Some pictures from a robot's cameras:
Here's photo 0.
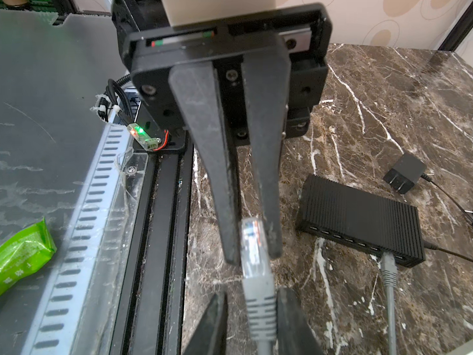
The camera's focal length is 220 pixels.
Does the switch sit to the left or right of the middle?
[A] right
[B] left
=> A
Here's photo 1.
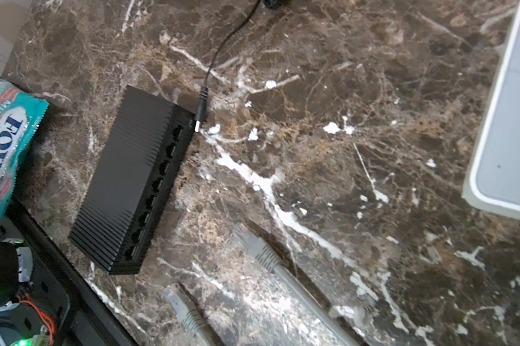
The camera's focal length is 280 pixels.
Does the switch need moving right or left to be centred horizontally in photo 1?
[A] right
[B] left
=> A
